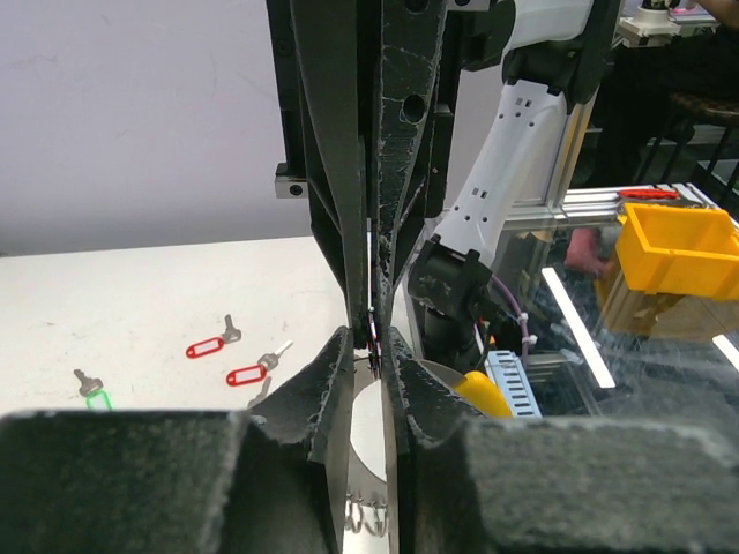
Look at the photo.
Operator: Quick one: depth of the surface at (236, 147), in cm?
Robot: Depth: 70.2 centimeters.
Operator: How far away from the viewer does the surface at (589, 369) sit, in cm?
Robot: Looks like 54.7 centimeters.
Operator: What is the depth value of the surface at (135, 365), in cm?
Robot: 56.8 centimeters.
